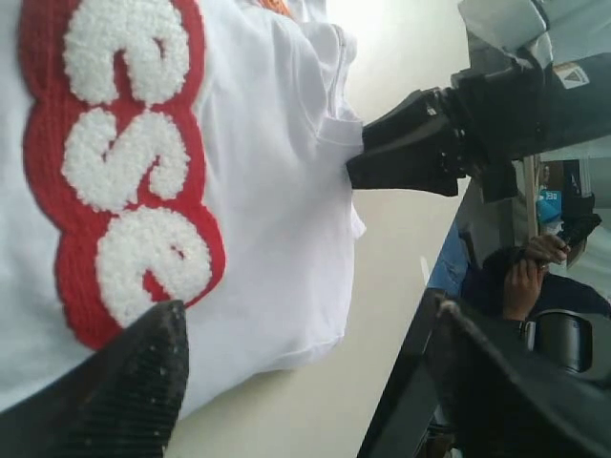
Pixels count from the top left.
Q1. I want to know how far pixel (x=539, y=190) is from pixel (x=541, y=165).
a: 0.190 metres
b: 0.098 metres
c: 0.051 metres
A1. b: 0.098 metres

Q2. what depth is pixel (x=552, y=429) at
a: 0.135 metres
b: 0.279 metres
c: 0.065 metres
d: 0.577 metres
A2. c: 0.065 metres

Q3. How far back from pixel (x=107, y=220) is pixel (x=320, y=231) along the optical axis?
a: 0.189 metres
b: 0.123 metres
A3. b: 0.123 metres

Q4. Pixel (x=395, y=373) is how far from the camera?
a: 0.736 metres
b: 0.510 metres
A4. b: 0.510 metres

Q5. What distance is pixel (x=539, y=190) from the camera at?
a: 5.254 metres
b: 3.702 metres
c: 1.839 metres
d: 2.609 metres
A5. c: 1.839 metres

